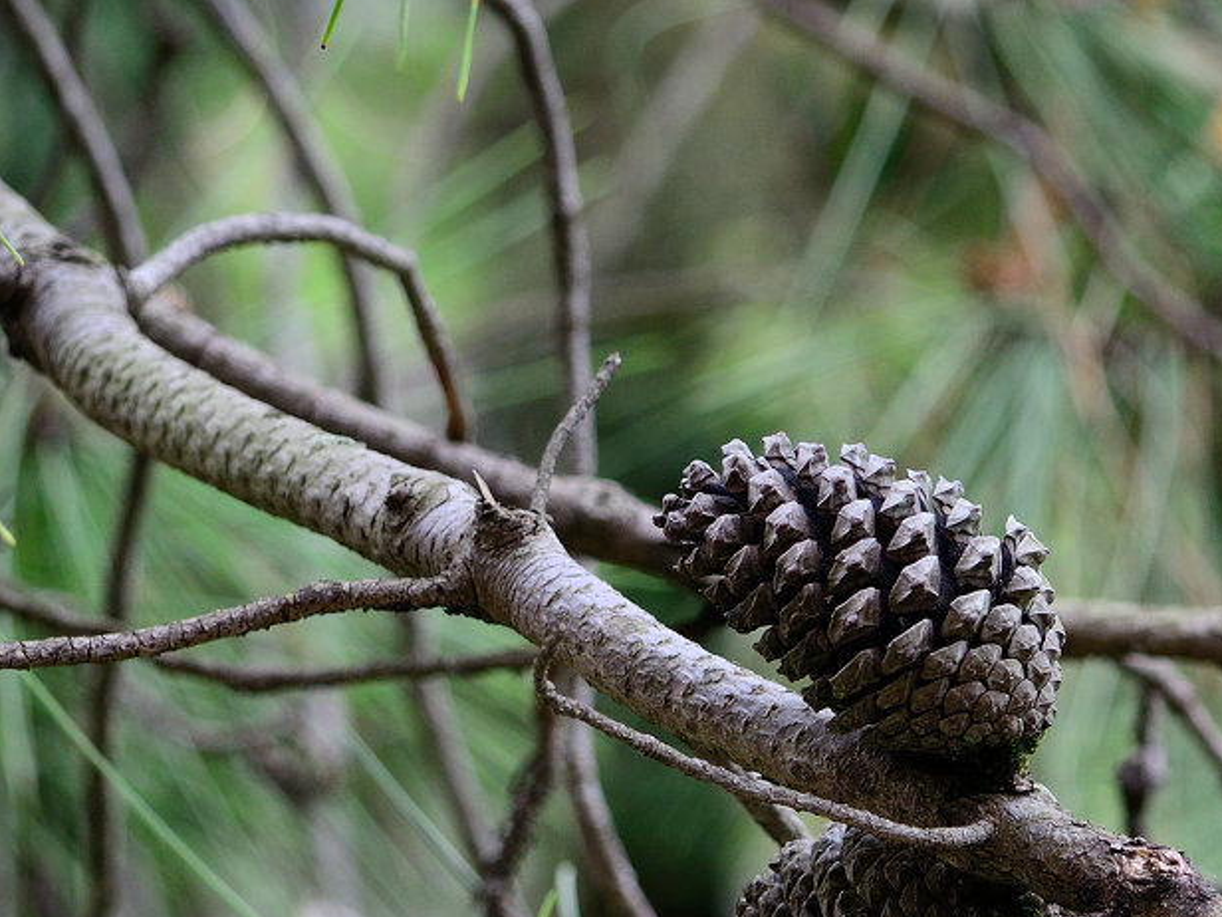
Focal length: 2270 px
The pine cone located at <875, 592> is how far from the camera (centimetres)? No need to be exact. Leave out the unit.
40
Let me know whether the surface at <992, 703> is farther from the camera than 78 centimetres. (Y/N)
N
What's the camera's distance to the surface at <800, 570> (centimetres)? No need to be exact. Leave out the unit.
40
How far is the surface at <867, 600> from where the picture was taken (centimetres)? No need to be exact. Leave out the unit.
40
The surface at <863, 908> closer than 20 centimetres to the lens? (Y/N)
N
How far from the surface at <863, 908> is the surface at <800, 570> (centimetres)? No need to be exact. Leave out the unit.
6
